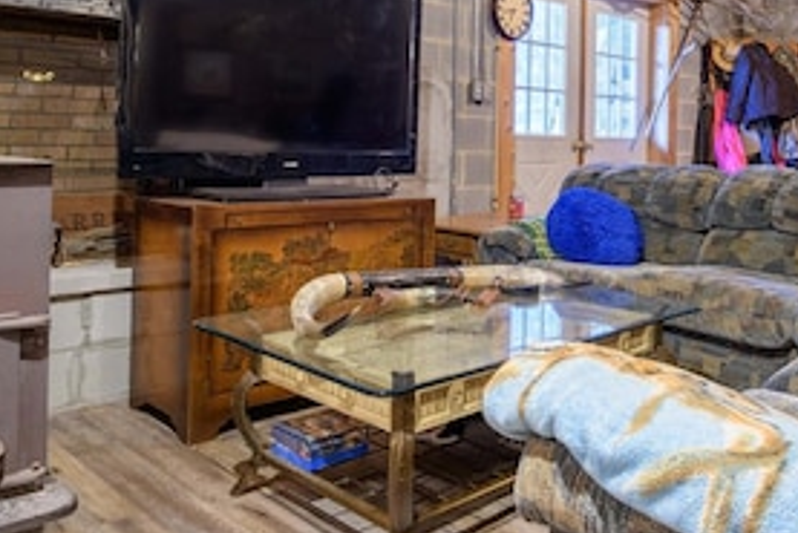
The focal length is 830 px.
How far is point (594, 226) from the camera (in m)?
3.178
